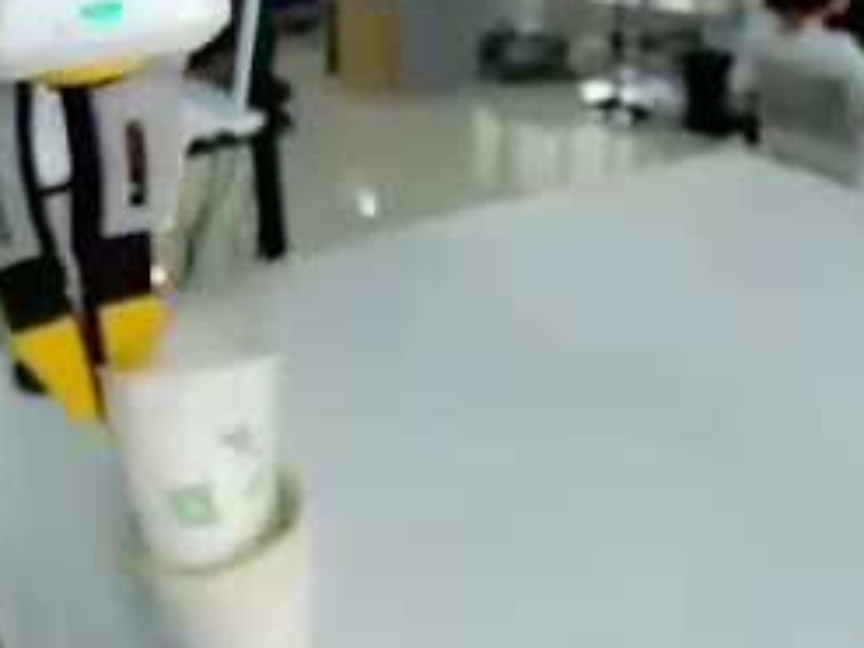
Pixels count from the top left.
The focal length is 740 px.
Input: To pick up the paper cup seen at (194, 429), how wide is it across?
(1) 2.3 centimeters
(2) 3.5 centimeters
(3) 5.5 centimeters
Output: 3
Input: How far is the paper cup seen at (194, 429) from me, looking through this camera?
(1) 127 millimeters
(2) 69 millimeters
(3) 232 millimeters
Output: 3
